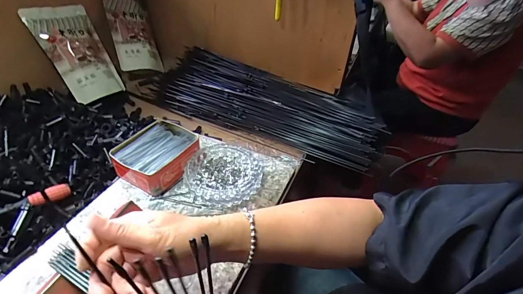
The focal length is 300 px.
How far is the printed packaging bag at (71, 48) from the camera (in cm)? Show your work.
Edges: (48, 6), (97, 99)
Real size ≈ 23.6 cm
Size in the image = √((97 − 48)² + (99 − 6)²) = 105 px
Distance from the camera = focal length × real size / size in the image = 300 × 23.6 / 105 = 67.4 cm
